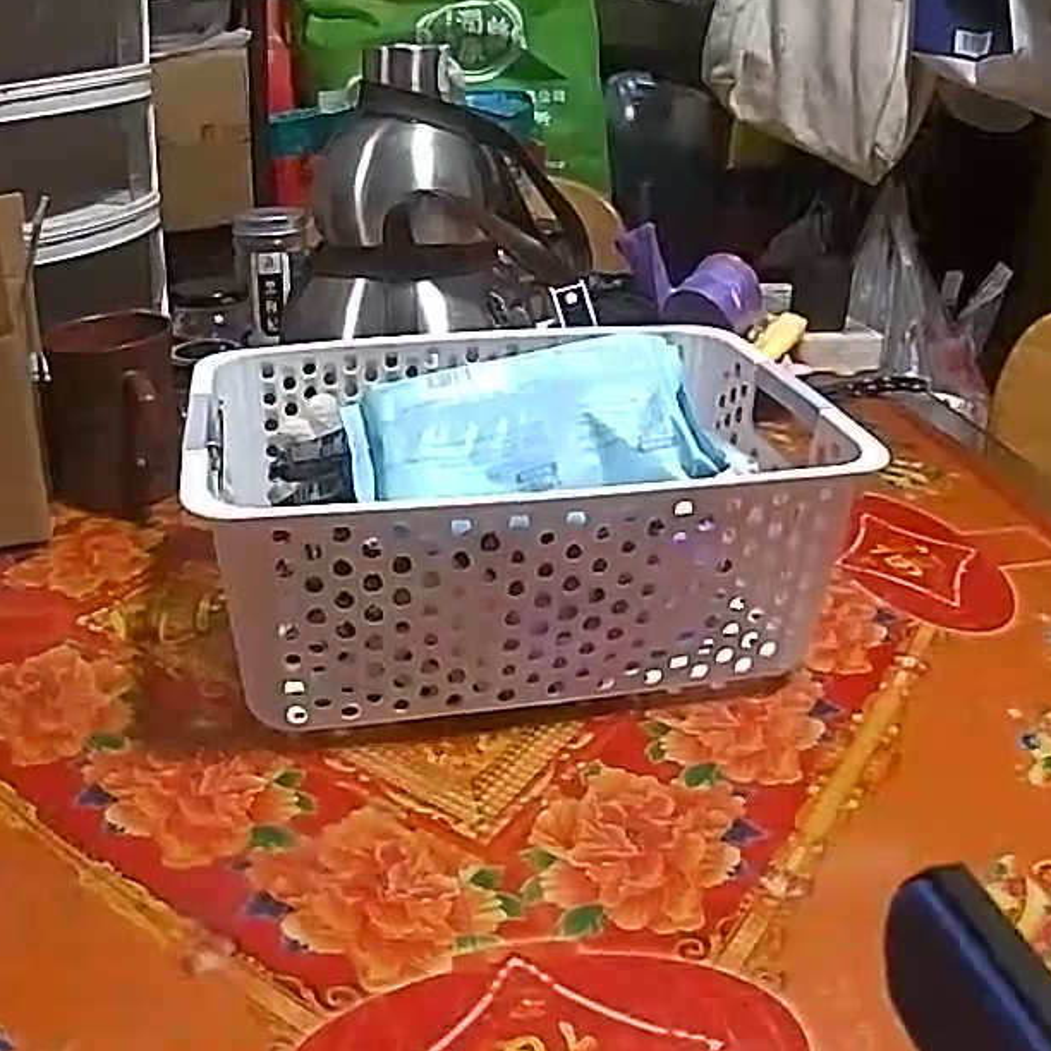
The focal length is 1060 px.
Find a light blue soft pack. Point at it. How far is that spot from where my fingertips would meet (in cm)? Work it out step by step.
Where the fingertips would meet: at (437, 832), depth ≈ 13.1 cm
Light blue soft pack: at (528, 438), depth ≈ 43.5 cm
Forward = object depth - fingertip depth = 43.5 - 13.1 = 30.4 cm
Right of the fingertips ≈ 3.7 cm
Down from the fingertips ≈ -8.4 cm
Straight-line distance = √(forward² + right² + down²) = √(30.4² + 3.7² + (-8.4)²) = 31.8 cm
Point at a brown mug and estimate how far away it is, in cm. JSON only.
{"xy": [107, 409], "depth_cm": 63.1}
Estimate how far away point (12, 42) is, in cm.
60.0
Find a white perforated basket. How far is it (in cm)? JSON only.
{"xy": [550, 608], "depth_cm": 43.5}
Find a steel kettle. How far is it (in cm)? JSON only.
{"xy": [414, 210], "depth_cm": 60.4}
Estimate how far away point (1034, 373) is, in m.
0.884
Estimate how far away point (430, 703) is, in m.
0.457
